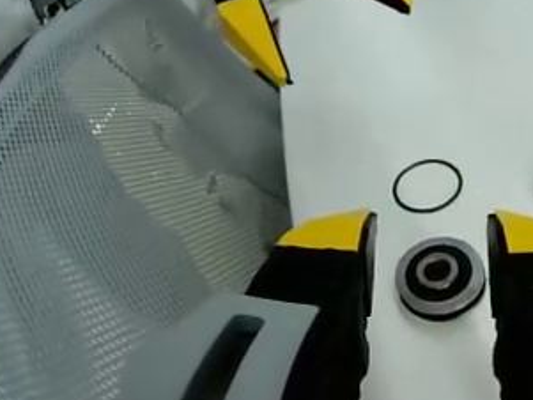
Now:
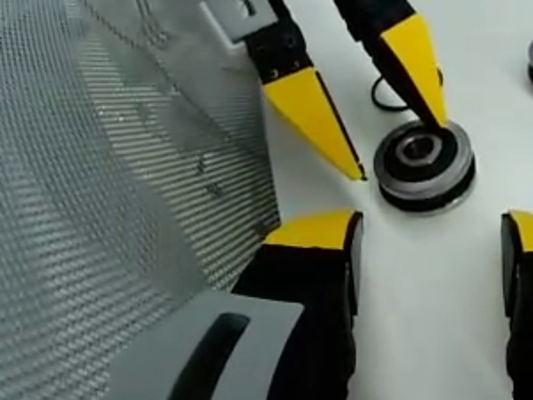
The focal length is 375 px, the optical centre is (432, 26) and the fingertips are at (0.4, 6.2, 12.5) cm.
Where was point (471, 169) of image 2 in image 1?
[483, 287]
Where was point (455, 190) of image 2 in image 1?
[468, 306]
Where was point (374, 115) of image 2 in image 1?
[397, 217]
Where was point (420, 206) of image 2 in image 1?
[436, 317]
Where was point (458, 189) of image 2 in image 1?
[470, 305]
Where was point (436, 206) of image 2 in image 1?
[449, 317]
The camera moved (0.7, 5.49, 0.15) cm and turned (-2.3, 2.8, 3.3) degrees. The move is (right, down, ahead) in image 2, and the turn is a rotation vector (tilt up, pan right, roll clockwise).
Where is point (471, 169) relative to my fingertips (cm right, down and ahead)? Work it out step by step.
Match in image 1: (483, 287)
Lens distortion: too large to triangulate
Estimated depth ≈ 14.5 cm
Right of the camera ≈ 1.6 cm
Down from the camera ≈ 5.8 cm
From the fingertips = (right, down, depth) − fingertips = (1.6, 5.8, 14.5) − (0.4, 6.2, 12.5) = (1.2, -0.4, 2.0) cm
Would the fingertips close on that exact spot? no
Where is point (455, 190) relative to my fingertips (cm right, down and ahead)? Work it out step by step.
Match in image 1: (468, 306)
Lens distortion: too large to triangulate
Estimated depth ≈ 13.6 cm
Right of the camera ≈ 0.9 cm
Down from the camera ≈ 6.4 cm
From the fingertips = (right, down, depth) − fingertips = (0.9, 6.4, 13.6) − (0.4, 6.2, 12.5) = (0.5, 0.2, 1.1) cm
Would the fingertips close on that exact spot? maybe
